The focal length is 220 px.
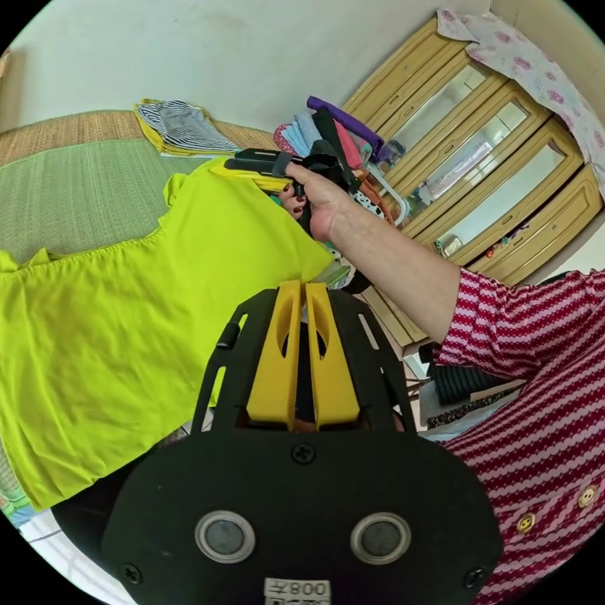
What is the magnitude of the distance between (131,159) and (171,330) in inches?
23.71

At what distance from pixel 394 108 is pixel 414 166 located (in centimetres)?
49.1

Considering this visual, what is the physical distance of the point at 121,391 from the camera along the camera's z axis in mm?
236

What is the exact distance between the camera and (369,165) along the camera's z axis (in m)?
1.34

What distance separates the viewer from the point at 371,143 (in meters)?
1.11

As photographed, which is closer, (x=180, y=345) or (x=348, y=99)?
(x=180, y=345)

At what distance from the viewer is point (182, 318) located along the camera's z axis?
360mm

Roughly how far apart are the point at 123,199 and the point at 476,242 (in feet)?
6.43

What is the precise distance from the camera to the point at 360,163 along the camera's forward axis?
1.19m

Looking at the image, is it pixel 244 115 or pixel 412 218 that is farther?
pixel 412 218

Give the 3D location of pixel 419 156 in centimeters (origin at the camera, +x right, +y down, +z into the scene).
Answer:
(88.0, -108.2, 124.6)

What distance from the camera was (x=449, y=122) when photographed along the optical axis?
99.7cm

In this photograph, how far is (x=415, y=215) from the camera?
155.5cm

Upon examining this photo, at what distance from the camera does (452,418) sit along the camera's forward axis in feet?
2.29

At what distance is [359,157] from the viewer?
117.3cm

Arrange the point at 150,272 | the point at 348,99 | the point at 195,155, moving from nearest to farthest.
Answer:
the point at 150,272 → the point at 195,155 → the point at 348,99

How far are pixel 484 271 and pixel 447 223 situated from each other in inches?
18.49

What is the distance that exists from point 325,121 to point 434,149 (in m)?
0.84

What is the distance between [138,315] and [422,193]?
191.4 cm

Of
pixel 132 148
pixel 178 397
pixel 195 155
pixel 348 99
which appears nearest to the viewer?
pixel 178 397

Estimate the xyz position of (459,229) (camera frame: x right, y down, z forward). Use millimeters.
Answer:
(1282, -575, 1409)

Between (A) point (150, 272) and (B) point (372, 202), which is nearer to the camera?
(A) point (150, 272)

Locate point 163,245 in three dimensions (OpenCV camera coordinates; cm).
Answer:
(-29.3, -11.7, 38.9)
